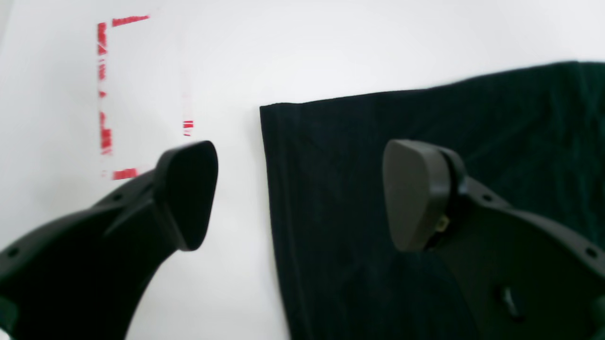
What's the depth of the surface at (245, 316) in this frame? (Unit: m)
0.194 metres.
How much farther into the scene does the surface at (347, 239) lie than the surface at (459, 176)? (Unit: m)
0.128 metres.
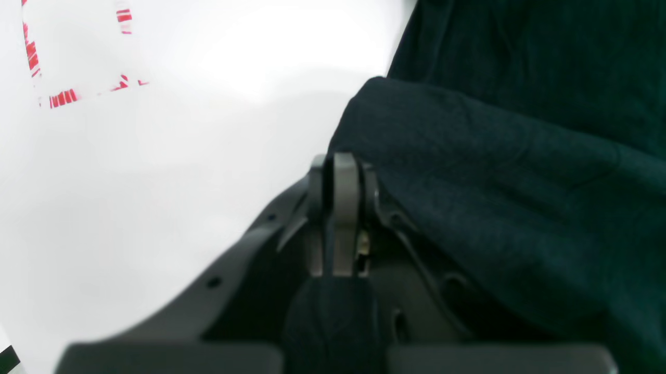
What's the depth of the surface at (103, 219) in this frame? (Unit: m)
0.201 metres.
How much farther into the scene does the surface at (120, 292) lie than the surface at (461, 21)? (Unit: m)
0.053 metres.
